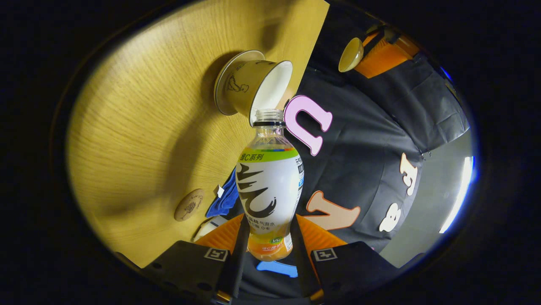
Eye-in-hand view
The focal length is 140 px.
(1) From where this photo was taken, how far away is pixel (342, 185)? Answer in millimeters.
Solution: 662
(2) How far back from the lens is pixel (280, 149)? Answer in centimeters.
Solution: 10.6
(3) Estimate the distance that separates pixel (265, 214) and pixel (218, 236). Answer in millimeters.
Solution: 46
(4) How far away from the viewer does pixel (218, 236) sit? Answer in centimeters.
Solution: 8.7
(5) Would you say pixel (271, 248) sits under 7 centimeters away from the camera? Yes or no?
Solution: No
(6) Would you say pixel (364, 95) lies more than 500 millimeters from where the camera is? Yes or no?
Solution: Yes
